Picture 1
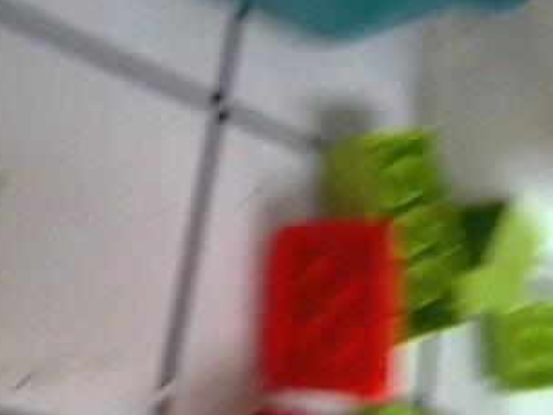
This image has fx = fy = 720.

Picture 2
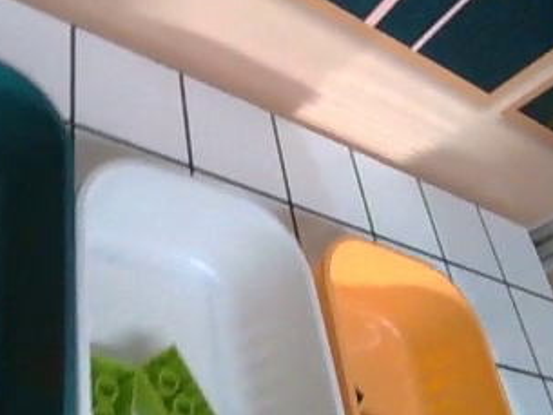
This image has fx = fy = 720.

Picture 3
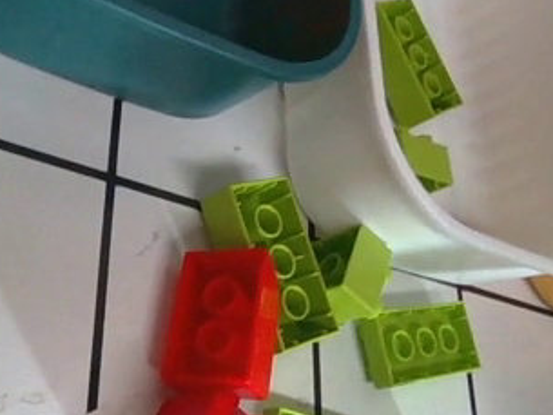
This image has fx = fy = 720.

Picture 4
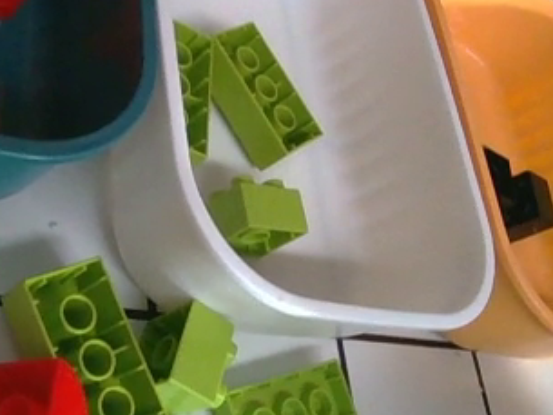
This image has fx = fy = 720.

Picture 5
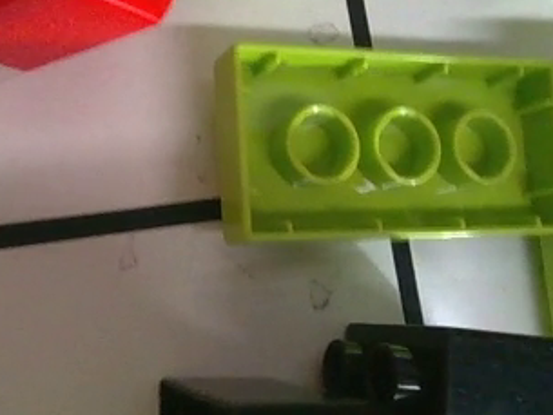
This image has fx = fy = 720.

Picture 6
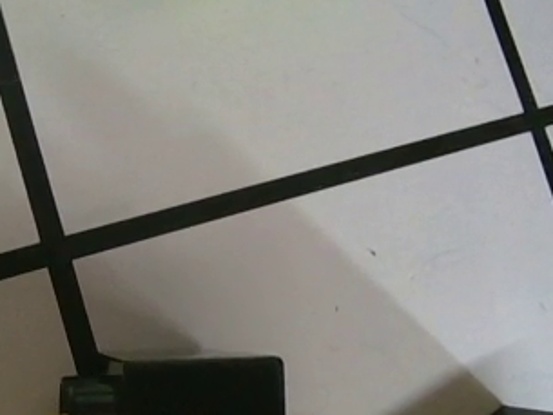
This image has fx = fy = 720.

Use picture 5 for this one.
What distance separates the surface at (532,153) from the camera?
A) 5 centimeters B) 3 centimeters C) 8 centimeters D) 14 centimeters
D
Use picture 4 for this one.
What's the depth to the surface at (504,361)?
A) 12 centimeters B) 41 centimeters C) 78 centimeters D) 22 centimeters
B
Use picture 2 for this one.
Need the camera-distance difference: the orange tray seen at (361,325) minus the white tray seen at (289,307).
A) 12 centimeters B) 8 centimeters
A
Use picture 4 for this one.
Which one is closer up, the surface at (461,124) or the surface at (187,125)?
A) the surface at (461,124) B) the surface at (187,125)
B
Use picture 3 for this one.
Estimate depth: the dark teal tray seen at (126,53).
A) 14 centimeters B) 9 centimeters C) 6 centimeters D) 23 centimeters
D
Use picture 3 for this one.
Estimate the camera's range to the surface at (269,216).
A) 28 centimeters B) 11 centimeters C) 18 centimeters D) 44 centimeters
A
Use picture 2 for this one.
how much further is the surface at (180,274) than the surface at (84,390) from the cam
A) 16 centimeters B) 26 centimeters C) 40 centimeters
A
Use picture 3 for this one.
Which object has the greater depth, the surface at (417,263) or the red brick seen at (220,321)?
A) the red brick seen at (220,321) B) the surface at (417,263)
B
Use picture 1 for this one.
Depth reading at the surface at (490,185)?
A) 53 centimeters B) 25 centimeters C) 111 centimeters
B
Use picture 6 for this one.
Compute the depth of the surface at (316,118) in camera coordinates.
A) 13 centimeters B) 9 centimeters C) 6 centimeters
A
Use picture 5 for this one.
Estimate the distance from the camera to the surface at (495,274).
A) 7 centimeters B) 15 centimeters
B
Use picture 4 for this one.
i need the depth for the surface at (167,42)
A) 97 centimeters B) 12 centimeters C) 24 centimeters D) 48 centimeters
C
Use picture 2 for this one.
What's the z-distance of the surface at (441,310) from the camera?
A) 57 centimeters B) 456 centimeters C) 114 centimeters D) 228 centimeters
A
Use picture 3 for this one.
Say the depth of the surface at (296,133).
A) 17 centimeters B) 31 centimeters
B
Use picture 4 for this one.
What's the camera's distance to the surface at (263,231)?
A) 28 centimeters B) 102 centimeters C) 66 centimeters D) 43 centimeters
A
